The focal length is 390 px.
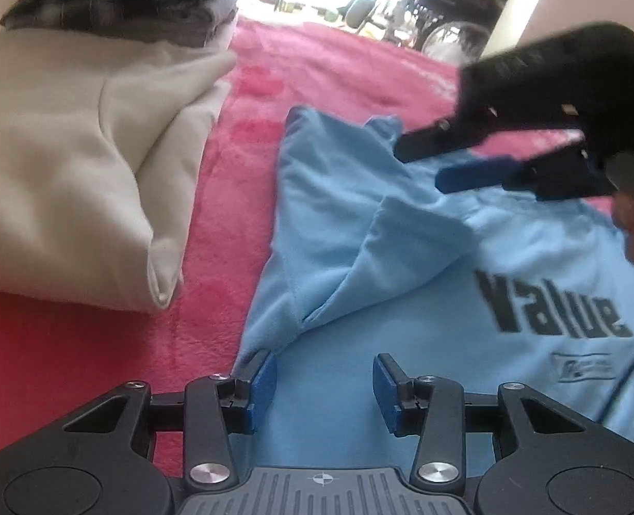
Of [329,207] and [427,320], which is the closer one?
[427,320]

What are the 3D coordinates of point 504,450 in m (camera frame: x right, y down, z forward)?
(0.042, 0.043, 0.071)

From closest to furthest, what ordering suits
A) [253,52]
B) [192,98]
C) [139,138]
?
1. [139,138]
2. [192,98]
3. [253,52]

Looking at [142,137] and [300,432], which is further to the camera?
[142,137]

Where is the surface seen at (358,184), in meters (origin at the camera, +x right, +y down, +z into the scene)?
(0.028, -0.050, 0.263)

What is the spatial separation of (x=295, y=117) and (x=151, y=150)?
0.146 meters

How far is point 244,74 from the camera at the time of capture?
0.362m

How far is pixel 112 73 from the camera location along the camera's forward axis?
211 mm

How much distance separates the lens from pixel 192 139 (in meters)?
0.185

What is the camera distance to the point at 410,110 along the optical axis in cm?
40.9

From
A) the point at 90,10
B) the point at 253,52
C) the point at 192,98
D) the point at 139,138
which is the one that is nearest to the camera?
the point at 139,138

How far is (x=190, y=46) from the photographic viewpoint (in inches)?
12.28

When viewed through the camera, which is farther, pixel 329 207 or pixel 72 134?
pixel 329 207

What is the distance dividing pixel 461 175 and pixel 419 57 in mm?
479

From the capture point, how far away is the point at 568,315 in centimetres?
23.4

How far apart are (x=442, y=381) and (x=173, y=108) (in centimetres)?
19.0

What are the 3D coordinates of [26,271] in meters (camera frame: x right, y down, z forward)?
(-0.110, 0.004, 0.115)

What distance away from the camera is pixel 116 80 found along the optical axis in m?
0.191

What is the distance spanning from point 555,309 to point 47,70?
393mm

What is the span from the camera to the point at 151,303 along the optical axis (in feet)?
0.407

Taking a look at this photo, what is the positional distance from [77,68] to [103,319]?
18.4 cm

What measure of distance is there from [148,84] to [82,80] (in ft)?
0.165

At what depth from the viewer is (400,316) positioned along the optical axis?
0.193 m
